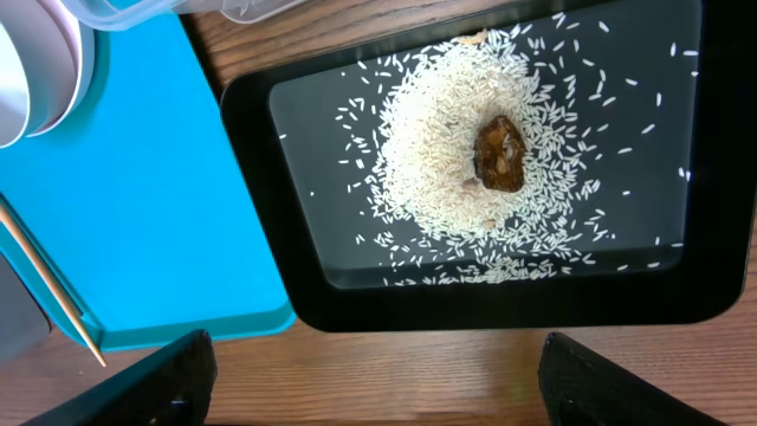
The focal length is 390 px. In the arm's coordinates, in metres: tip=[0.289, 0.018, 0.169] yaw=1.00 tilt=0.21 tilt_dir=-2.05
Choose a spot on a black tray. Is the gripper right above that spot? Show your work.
Black tray: at (679, 294)
Where the gripper would land: (433, 152)
Error right in the image: about 0.158 m
Error up in the image: about -0.074 m
Image right, in the arm's axes = (cos(yaw), sin(yaw)) = (cos(1.00), sin(1.00)) = (0.540, 0.841)
Image up, in the arm's axes = (-sin(yaw), cos(yaw)) = (-0.841, 0.540)
Move = error right * image right + error up * image up = 0.158 * (0.540, 0.841) + (-0.074) * (-0.841, 0.540) = (0.148, 0.093) m
New position = tip + move = (0.289, 0.018) + (0.148, 0.093) = (0.437, 0.111) m
Distance to move = sqrt(0.148^2 + 0.093^2) = 0.175 m
Lined up (within 0.02 m)? 0.175 >= 0.02, so no
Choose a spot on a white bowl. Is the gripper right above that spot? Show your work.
White bowl: at (36, 49)
Where the gripper would land: (433, 152)
Error right in the image: about -0.249 m
Error up in the image: about 0.061 m
Image right, in the arm's axes = (cos(yaw), sin(yaw)) = (cos(1.00), sin(1.00)) = (0.540, 0.841)
Image up, in the arm's axes = (-sin(yaw), cos(yaw)) = (-0.841, 0.540)
Move = error right * image right + error up * image up = -0.249 * (0.540, 0.841) + 0.061 * (-0.841, 0.540) = (-0.186, -0.176) m
New position = tip + move = (0.289, 0.018) + (-0.186, -0.176) = (0.103, -0.158) m
Distance to move = sqrt((-0.186)^2 + (-0.176)^2) = 0.256 m
Lined up (within 0.02 m)? 0.256 >= 0.02, so no
